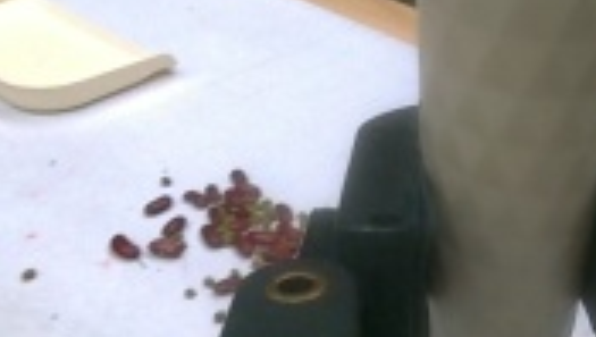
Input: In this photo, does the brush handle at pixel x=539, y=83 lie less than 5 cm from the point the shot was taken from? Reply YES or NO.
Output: NO
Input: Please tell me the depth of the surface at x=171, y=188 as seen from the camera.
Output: Maybe 42.2 cm.
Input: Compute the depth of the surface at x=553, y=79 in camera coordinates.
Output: I'd estimate 7.1 cm.
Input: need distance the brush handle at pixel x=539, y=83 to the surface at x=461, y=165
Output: It's about 1.4 cm.
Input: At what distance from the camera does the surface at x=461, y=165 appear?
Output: It's 8.1 cm away.
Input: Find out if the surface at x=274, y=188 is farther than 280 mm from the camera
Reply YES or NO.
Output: YES
